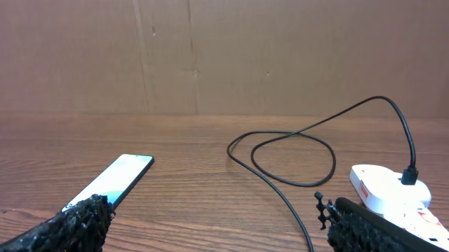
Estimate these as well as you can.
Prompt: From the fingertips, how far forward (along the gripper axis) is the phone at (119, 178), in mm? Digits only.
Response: 245

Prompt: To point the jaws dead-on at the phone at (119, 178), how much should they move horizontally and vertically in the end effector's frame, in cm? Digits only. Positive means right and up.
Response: [-18.0, -17.5]

